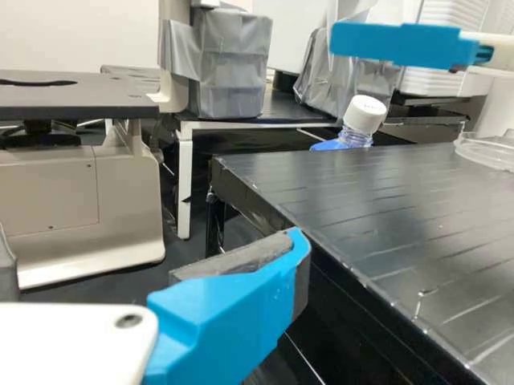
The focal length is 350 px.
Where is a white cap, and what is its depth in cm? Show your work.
Position in the image: (366, 112)
Edge pixels: (349, 106), (381, 122)
Span in the image = sqrt((381 - 349)^2 + (122 - 106)^2) = 36 px
Actual span: about 3.8 cm
Depth = focal length * actual span / span in the image = 350 * 3.8 / 36 = 36.9 cm
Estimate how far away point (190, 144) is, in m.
0.402
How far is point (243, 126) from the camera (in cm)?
43.3
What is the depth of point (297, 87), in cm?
57.8
